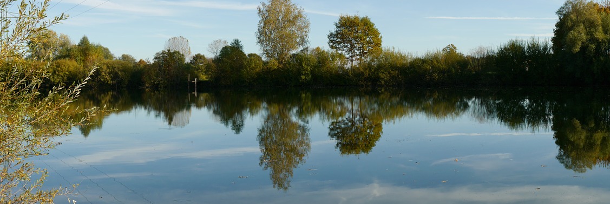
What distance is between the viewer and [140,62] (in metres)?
73.9

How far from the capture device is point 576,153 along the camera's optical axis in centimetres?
914

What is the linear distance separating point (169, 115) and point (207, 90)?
26005mm

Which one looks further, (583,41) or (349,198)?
(583,41)

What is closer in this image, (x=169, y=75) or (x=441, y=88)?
(x=441, y=88)

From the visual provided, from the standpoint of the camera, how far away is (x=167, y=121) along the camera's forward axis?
17.3 meters

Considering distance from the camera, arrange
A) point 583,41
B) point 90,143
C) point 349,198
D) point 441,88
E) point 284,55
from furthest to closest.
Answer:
point 284,55
point 441,88
point 583,41
point 90,143
point 349,198

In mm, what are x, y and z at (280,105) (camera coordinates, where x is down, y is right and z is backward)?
(157, -1095, -23352)

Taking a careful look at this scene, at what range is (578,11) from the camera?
33734 millimetres

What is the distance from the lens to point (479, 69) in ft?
133

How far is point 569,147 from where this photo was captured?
9806 mm

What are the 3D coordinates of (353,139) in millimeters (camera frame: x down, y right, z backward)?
(842, 1091, -11629)

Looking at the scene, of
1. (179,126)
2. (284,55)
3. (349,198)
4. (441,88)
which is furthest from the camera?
(284,55)

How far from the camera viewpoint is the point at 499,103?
21.5 meters

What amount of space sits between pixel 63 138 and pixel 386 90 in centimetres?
2770

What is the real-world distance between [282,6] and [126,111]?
25720 mm

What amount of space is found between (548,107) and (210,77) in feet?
127

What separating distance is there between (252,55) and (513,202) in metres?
46.9

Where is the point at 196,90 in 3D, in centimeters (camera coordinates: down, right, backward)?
(-99, -963, -4623)

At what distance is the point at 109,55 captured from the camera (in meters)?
78.9

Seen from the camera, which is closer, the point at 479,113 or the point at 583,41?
the point at 479,113

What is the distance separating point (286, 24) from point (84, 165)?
36790 millimetres

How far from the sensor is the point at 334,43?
1911 inches
